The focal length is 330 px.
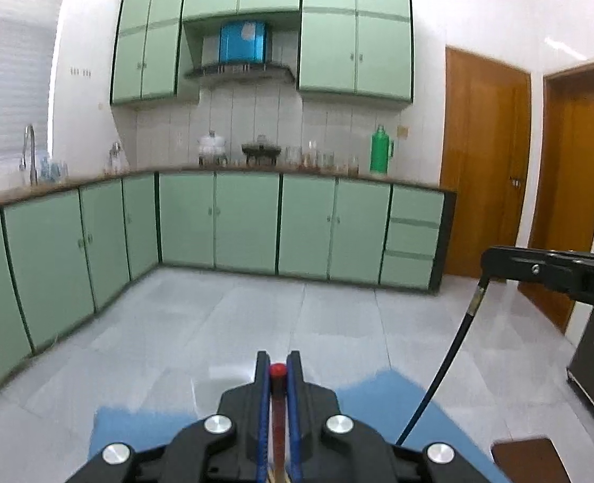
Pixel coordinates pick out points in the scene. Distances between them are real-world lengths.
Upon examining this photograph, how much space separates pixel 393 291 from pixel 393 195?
70.1cm

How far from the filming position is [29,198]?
3.580ft

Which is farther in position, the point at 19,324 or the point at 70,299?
the point at 70,299

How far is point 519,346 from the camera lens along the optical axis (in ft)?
5.240

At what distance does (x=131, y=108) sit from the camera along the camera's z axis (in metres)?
2.589

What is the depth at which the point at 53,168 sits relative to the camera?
169.4 centimetres

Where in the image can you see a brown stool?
(531, 466)

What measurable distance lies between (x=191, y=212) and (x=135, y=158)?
1.070 metres

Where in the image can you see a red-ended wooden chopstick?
(277, 445)

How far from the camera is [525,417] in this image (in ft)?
3.349

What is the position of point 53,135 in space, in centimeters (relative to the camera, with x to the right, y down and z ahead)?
(-164.4, -79.8, 170.3)

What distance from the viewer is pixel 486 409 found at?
1102mm

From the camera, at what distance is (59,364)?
1142 millimetres

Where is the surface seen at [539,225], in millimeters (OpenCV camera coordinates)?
(2220, -226, 2390)

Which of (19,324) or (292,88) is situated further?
(292,88)

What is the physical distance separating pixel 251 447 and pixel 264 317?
5.904 ft

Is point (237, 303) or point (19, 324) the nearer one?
point (19, 324)

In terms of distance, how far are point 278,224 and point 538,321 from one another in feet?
6.950

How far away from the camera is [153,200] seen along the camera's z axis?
7.523ft
